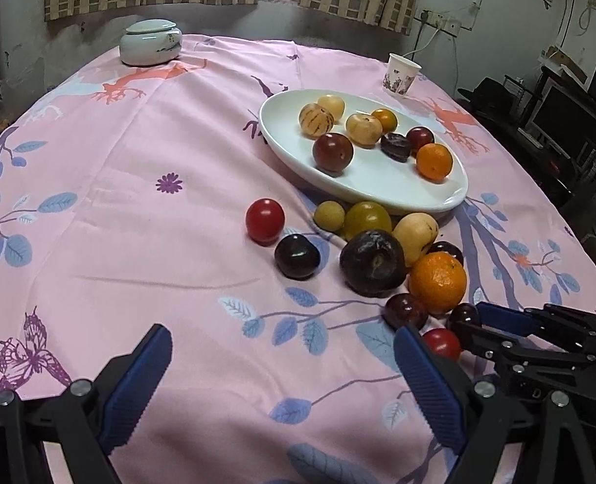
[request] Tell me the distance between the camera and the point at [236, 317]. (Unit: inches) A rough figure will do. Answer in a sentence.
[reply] Relative to the camera, the point at [236, 317] sits at a depth of 7 inches.
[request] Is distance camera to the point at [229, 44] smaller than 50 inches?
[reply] yes
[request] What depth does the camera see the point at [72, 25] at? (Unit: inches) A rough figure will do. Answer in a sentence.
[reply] Looking through the camera, the point at [72, 25] is about 30 inches away.
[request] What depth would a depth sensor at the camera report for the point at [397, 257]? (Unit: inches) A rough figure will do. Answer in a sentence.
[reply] Along the camera's viewing axis, the point at [397, 257] is 8 inches out.
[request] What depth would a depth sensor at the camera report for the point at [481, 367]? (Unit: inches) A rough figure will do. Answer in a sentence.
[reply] From the viewpoint of this photo, the point at [481, 367] is 7 inches away.
